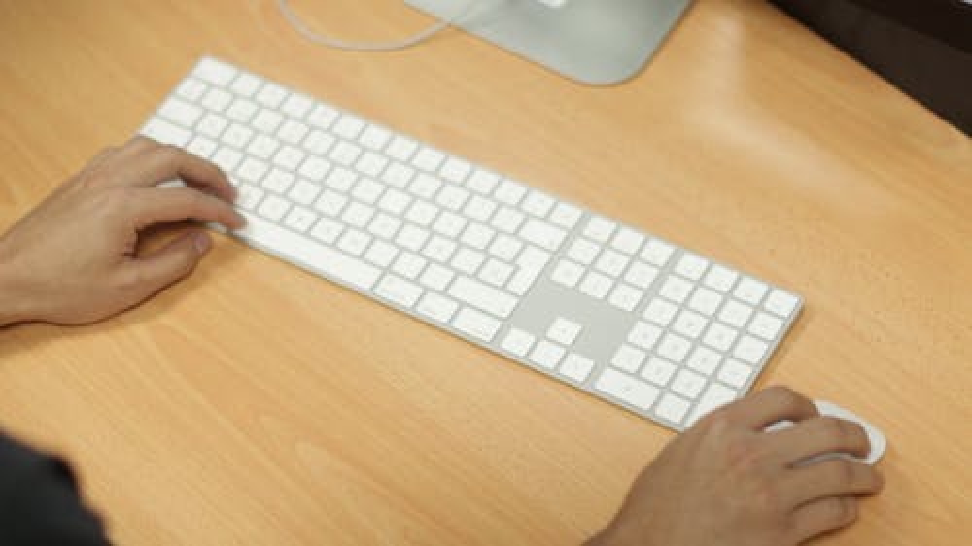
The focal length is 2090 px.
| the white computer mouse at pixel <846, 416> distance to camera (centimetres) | 117.4 |
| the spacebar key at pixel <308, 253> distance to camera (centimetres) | 127.4 |
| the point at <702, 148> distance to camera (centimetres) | 130.6 |
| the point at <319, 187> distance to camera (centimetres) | 129.8 |
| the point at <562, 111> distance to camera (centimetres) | 133.5 |
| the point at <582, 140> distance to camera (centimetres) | 131.8 |
